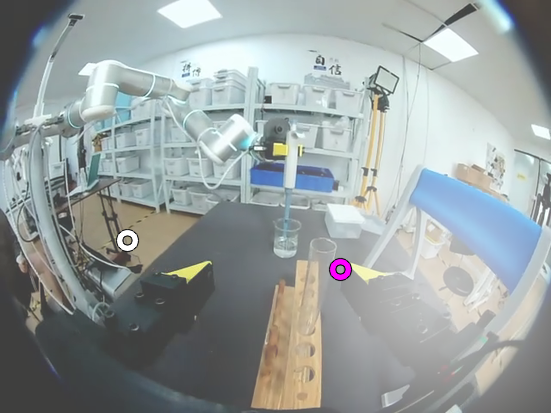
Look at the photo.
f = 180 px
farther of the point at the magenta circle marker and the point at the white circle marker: point at the white circle marker
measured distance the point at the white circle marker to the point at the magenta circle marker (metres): 2.15
